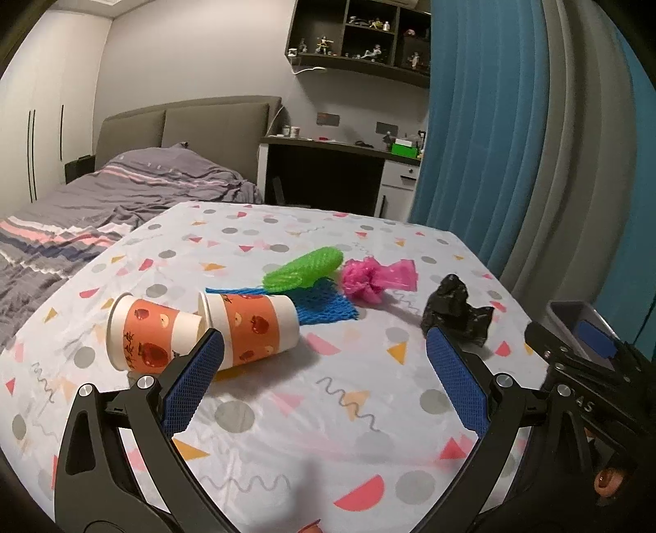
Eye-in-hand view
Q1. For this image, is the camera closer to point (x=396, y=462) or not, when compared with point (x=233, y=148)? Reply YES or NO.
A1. YES

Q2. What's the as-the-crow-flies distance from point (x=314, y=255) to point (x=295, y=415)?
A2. Approximately 7.9 in

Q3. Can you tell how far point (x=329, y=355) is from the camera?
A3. Approximately 9.2 in

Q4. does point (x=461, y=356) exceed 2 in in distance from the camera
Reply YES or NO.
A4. YES

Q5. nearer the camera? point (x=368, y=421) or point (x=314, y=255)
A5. Point (x=368, y=421)

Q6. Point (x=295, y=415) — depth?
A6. Approximately 6.7 in

